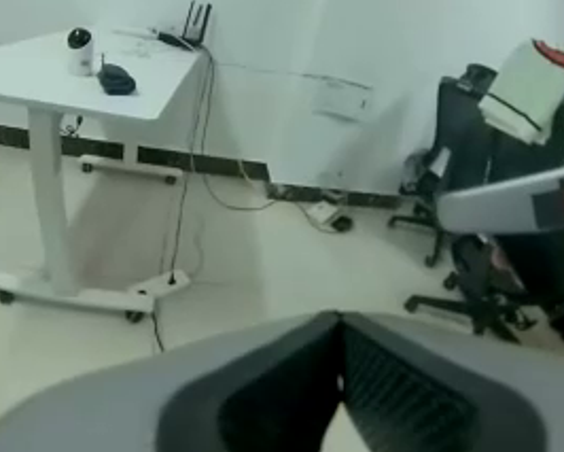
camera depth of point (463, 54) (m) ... 1.56
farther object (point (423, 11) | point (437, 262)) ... point (437, 262)
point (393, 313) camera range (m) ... 1.36
